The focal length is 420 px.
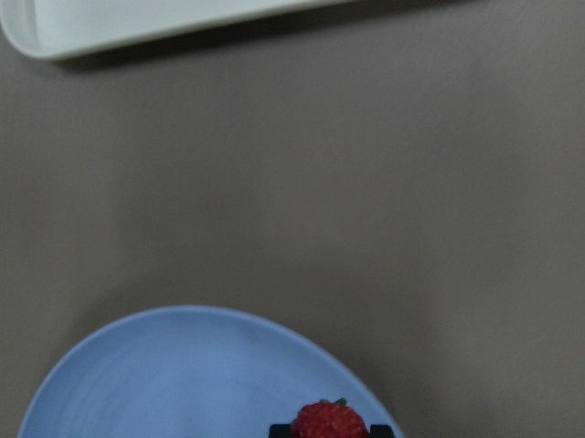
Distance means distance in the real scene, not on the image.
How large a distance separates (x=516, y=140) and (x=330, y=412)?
0.495 feet

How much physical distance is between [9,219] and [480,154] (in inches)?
10.83

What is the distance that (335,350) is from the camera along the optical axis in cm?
21.6

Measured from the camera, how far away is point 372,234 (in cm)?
21.3

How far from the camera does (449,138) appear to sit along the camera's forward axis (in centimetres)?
20.6

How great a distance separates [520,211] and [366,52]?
108mm

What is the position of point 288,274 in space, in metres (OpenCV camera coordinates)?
(-0.003, 0.030, 0.222)

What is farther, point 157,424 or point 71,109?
point 71,109

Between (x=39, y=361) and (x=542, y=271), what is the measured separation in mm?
284

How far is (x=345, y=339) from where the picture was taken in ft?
0.706

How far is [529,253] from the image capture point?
0.649 ft

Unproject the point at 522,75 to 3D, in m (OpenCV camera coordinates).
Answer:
(0.108, -0.068, 0.200)

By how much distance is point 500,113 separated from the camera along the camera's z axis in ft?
0.662

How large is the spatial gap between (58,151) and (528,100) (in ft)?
0.852

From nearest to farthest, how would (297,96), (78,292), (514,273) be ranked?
1. (514,273)
2. (297,96)
3. (78,292)

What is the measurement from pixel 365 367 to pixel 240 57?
17.6 cm

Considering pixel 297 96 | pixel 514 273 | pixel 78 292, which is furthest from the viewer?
pixel 78 292

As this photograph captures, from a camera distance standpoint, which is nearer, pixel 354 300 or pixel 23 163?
pixel 354 300

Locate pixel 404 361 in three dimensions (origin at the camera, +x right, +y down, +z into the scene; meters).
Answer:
(0.055, 0.071, 0.209)

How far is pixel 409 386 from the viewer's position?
20.8 centimetres

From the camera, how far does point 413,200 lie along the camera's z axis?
209mm

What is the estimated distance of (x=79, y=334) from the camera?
0.250 meters

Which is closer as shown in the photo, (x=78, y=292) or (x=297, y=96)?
(x=297, y=96)
